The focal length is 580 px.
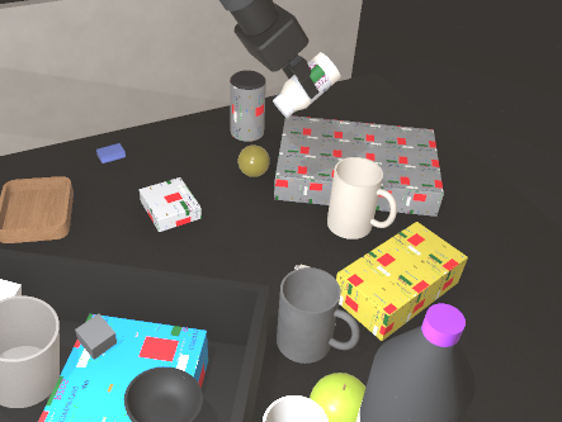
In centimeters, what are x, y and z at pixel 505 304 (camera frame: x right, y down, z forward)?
(33.4, 14.0, 86.6)

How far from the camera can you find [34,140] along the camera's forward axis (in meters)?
1.204

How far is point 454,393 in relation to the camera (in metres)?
0.464

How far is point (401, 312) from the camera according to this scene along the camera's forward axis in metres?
0.791

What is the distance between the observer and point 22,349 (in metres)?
0.682

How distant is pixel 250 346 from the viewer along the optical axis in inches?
25.40

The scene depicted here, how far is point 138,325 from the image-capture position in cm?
72.1

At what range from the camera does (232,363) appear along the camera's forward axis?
0.763m

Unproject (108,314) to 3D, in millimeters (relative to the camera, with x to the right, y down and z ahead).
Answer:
(-231, 140, 779)

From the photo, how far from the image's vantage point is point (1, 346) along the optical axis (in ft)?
2.176

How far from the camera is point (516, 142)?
246.6 centimetres
